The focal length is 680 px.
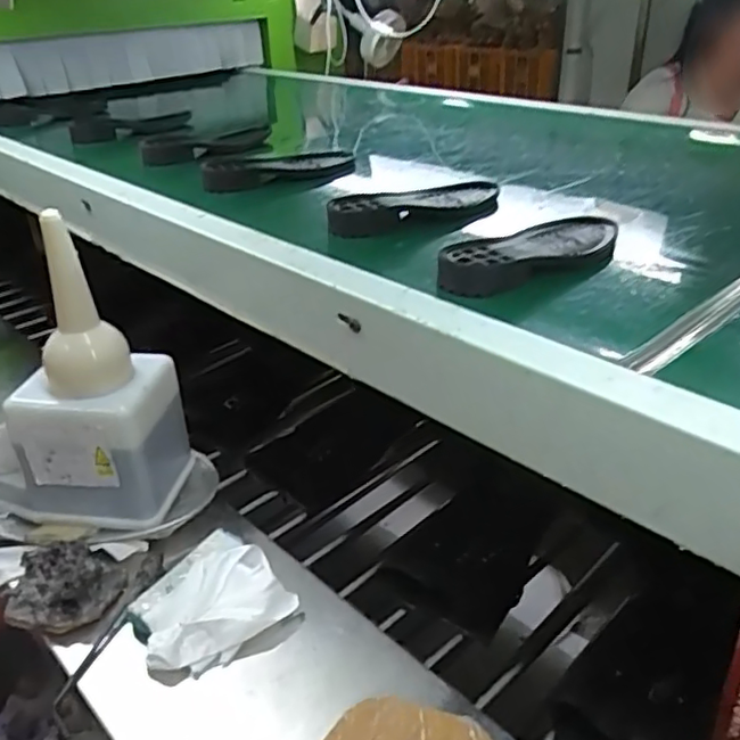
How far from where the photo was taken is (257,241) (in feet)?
2.190

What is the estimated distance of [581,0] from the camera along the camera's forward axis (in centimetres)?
225.0

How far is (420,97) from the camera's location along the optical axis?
4.718 feet

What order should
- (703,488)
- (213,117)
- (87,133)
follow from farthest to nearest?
(213,117), (87,133), (703,488)

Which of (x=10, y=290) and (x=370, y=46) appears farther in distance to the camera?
(x=370, y=46)

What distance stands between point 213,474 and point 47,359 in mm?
240

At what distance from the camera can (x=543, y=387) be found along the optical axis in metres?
0.448

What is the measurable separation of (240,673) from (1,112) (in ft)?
4.382

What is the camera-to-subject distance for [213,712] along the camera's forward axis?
2.002 feet

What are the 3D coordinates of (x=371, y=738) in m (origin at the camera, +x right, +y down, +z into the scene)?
(0.001, 0.309, 0.575)

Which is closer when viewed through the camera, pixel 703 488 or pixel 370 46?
pixel 703 488

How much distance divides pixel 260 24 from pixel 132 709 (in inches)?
83.63

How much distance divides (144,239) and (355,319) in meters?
0.336

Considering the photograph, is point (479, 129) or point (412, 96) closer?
point (479, 129)

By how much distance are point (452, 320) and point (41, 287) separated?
135.4cm

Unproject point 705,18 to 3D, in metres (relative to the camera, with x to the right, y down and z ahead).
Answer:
(0.836, -0.876, 1.707)

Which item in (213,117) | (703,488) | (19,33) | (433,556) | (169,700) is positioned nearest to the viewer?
(703,488)

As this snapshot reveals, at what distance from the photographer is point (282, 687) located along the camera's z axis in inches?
24.70

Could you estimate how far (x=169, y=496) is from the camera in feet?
2.746

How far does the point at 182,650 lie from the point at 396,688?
0.202 m

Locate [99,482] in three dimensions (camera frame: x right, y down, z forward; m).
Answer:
(-0.299, 0.124, 0.756)

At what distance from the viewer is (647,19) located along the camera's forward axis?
2270 mm

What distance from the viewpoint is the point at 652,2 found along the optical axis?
7.230ft
